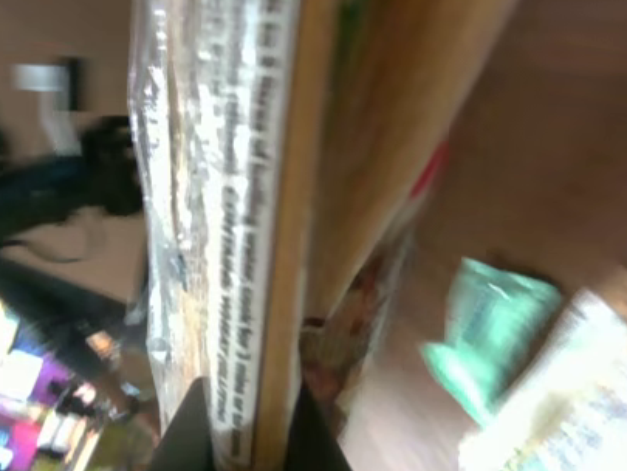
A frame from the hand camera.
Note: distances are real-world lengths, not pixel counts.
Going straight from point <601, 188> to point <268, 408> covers 48 cm.
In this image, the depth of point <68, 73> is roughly 38 cm.
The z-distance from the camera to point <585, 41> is 56 cm.
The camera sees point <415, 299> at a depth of 62 cm.
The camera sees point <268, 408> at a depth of 6 cm.
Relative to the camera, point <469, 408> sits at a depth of 47 cm.
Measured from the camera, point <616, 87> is 50 cm away.
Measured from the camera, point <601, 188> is 47 cm away.
